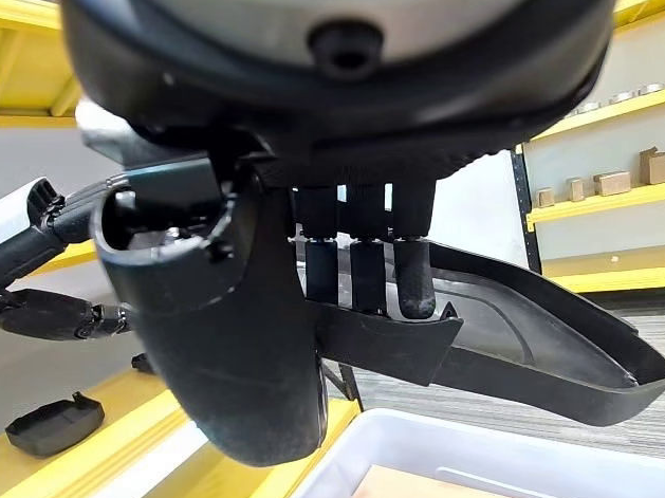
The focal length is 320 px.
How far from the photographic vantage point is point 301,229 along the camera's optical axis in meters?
0.115

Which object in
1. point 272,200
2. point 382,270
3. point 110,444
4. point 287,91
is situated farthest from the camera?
point 110,444

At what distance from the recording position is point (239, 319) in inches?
2.63

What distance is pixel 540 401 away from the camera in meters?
0.132

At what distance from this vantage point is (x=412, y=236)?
0.374 ft

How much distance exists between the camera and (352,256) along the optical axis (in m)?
0.116

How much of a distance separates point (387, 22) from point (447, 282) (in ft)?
0.682

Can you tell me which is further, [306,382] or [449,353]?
[449,353]

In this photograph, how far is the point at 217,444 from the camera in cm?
8.2

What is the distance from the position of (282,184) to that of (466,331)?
143 mm

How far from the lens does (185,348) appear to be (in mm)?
66

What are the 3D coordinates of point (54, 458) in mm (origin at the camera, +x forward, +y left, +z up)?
(574, 522, -393)

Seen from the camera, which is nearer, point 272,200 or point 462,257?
point 272,200

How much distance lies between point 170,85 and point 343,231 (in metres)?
0.079

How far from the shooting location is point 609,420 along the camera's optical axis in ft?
0.449

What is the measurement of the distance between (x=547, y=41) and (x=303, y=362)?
0.257ft

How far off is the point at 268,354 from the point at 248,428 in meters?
0.023

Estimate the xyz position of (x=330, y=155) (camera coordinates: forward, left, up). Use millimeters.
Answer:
(62, 1, 18)

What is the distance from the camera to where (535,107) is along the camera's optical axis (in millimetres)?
55

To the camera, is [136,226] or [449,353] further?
[449,353]

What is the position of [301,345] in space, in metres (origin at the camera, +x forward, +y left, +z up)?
(0.080, 0.008, -0.025)

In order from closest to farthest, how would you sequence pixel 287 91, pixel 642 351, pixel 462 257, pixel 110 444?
1. pixel 287 91
2. pixel 642 351
3. pixel 462 257
4. pixel 110 444

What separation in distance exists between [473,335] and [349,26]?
0.165m
